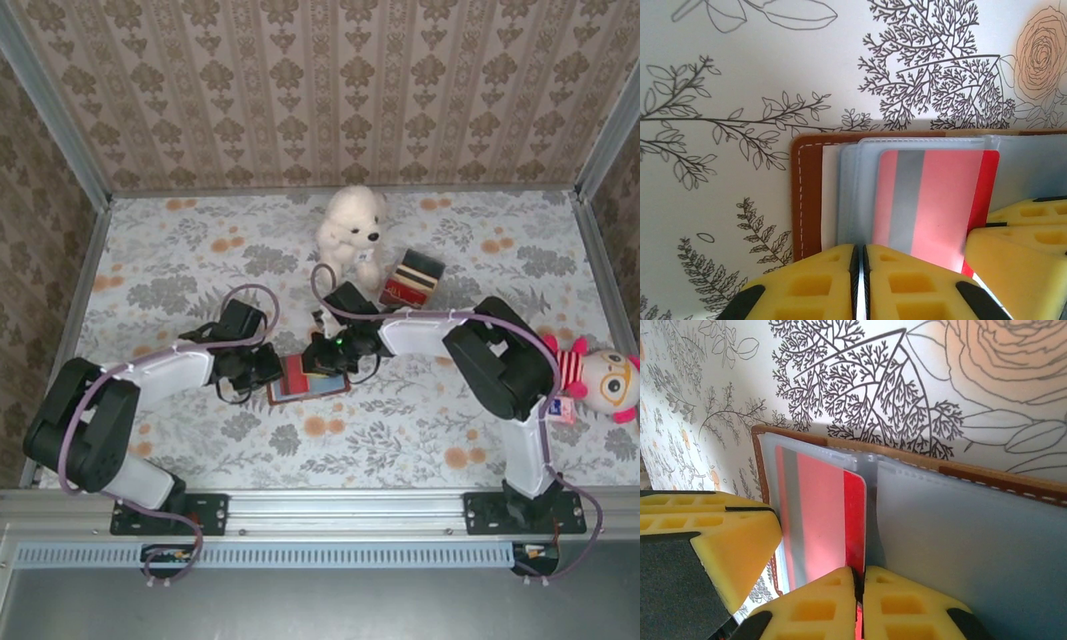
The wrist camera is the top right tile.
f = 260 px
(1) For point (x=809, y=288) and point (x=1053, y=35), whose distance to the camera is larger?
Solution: point (x=1053, y=35)
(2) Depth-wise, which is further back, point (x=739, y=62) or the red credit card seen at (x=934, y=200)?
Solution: red credit card seen at (x=934, y=200)
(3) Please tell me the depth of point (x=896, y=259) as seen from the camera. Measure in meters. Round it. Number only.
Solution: 0.08
